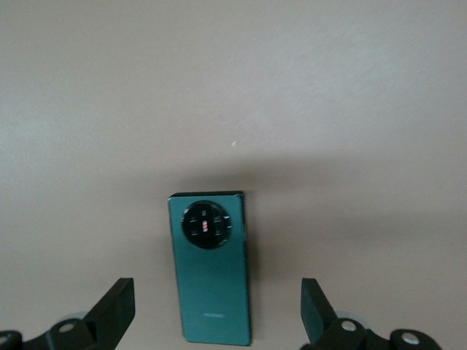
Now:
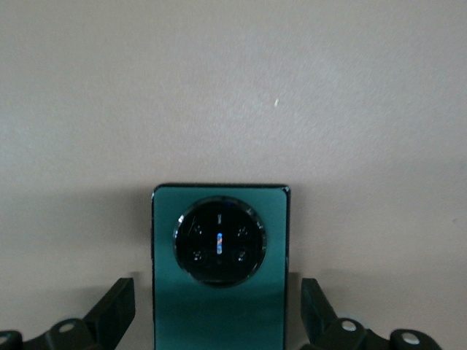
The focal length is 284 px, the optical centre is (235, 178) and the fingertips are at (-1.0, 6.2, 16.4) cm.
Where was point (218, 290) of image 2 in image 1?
[206, 251]
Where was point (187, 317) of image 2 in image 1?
[191, 265]
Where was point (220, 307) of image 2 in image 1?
[209, 260]
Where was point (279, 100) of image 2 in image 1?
[236, 142]
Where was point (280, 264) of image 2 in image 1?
[239, 238]
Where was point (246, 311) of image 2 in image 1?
[222, 265]
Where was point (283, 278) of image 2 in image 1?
[241, 246]
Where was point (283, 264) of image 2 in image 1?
[241, 237]
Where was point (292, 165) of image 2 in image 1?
[246, 179]
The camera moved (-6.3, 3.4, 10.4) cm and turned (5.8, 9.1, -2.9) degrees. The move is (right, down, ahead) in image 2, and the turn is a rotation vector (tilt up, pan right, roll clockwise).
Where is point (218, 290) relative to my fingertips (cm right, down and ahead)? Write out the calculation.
Same point in image 1: (206, 251)
Lens distortion: small
Without the rotation = (206, 251) rotated by (-5.8, -9.1, 2.9) degrees = (153, 283)
Disparity in x = 153 - 218 = -65 px
Pixels from centre = 153 - 235 = -82 px
Depth = (focal length · move right - pixels from centre · move ahead) / disparity = (284 · (-6.3) - (-82) · 10.4) / (-65) = (-1789.2 - (-852.8)) / (-65) = -936.4 / (-65) = 14.4 cm
Right of the camera = (x - centre x) · depth / focal length = (218 - 235) · 14.4 / 284 = -0.9 cm
Down from the camera = (y - centre y) · depth / focal length = (290 - 178) · 14.4 / 284 = 5.7 cm
From the fingertips = (right, down, depth) - fingertips = (-0.9, 5.7, 14.4) - (-1.0, 6.2, 16.4) = (0.1, -0.5, -2.0) cm
If I closed now, would that point be between the fingertips? yes
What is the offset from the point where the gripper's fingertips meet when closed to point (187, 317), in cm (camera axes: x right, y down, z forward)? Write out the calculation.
Same point in image 1: (191, 265)
Lens distortion: small
Without the rotation = (191, 265) rotated by (-5.8, -9.1, 2.9) degrees = (135, 298)
Disparity in x = 135 - 187 = -52 px
Pixels from centre = 135 - 235 = -100 px
Depth = (focal length · move right - pixels from centre · move ahead) / disparity = (284 · (-6.3) - (-100) · 10.4) / (-52) = (-1789.2 - (-1040)) / (-52) = -749.2 / (-52) = 14.4 cm
Right of the camera = (x - centre x) · depth / focal length = (187 - 235) · 14.4 / 284 = -2.4 cm
Down from the camera = (y - centre y) · depth / focal length = (317 - 178) · 14.4 / 284 = 7.0 cm
From the fingertips = (right, down, depth) - fingertips = (-2.4, 7.0, 14.4) - (-1.0, 6.2, 16.4) = (-1.4, 0.8, -2.0) cm
If I closed now, would that point be between the fingertips? yes
